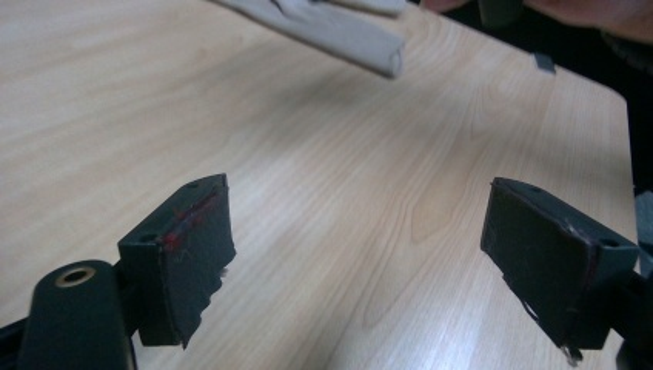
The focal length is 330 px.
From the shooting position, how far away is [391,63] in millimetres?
318

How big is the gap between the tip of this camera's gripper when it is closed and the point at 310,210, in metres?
0.078

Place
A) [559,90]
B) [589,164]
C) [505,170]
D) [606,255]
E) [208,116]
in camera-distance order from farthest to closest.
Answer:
[559,90] → [589,164] → [505,170] → [208,116] → [606,255]

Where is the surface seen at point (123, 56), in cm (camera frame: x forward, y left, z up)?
(25.1, 15.3, 9.7)

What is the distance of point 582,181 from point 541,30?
10.86 inches

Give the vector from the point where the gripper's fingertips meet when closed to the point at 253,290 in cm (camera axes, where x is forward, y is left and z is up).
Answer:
(3.8, 4.3, -4.1)

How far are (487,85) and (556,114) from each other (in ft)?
0.233

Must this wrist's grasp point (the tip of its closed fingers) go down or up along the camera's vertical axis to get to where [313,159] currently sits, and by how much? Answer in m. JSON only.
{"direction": "up", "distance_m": 0.023}

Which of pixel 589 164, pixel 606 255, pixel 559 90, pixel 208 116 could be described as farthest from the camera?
pixel 559 90

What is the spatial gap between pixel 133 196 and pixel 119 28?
187 millimetres

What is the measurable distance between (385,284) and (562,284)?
0.101 m

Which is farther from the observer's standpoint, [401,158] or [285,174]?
[401,158]

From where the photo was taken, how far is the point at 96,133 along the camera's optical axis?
0.640 ft

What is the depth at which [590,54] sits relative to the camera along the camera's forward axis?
1.354 ft

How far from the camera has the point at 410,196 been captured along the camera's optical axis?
0.210 m

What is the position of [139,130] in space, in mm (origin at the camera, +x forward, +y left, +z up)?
(204, 114, 33)

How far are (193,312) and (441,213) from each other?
0.167 m

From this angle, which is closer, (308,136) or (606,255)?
(606,255)

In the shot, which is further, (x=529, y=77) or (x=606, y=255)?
(x=529, y=77)

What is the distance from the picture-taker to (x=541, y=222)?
0.251 feet

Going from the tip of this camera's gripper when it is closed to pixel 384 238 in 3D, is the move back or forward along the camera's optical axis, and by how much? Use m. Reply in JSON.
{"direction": "forward", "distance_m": 0.072}

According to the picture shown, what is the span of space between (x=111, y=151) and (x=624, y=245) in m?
0.220

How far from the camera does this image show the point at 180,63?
10.17 inches

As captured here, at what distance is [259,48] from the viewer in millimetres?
296

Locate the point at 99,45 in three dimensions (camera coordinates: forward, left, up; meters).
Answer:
(0.255, 0.174, 0.107)

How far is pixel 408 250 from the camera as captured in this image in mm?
182

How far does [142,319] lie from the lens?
6.6 centimetres
